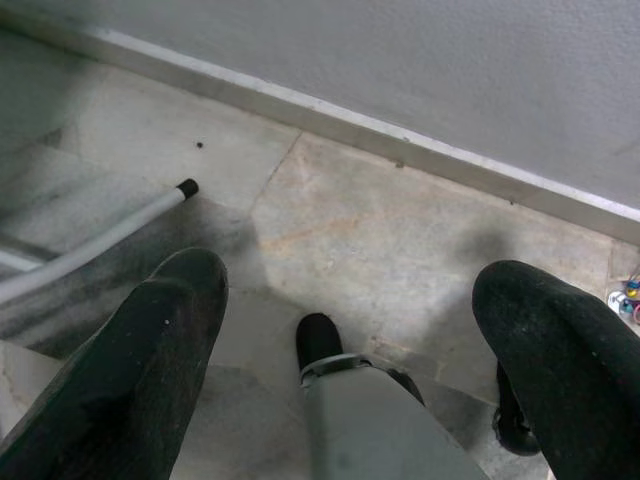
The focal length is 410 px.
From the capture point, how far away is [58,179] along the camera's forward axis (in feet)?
2.26

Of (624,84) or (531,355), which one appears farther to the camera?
(624,84)

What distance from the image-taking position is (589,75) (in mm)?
394

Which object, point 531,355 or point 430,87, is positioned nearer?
point 531,355

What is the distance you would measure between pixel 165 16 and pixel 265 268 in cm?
38.1

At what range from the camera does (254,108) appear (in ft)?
2.21

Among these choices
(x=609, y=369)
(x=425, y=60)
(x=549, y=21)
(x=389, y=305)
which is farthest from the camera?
(x=389, y=305)

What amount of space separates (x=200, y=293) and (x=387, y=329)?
0.59m

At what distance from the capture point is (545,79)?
41.6cm

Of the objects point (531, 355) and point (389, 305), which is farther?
point (389, 305)

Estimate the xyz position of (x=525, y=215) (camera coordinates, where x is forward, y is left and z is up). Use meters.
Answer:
(0.664, -0.334, 0.039)

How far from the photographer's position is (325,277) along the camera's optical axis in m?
0.65

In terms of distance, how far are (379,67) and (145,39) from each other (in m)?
0.37

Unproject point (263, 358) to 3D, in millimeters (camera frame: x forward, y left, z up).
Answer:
(634, 92, -186)

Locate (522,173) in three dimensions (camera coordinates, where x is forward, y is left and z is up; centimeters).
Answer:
(58.9, -29.2, 9.6)

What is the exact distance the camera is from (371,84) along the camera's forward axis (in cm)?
52.6

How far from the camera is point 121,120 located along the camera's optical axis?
0.70 meters

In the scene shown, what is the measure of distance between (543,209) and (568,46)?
340mm

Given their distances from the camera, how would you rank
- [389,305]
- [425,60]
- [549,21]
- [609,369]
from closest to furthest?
[609,369] → [549,21] → [425,60] → [389,305]

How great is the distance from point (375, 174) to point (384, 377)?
1.587ft

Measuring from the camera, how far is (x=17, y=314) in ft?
2.11

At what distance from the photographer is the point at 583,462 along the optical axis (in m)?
0.07

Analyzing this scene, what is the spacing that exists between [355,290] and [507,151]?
11.83 inches
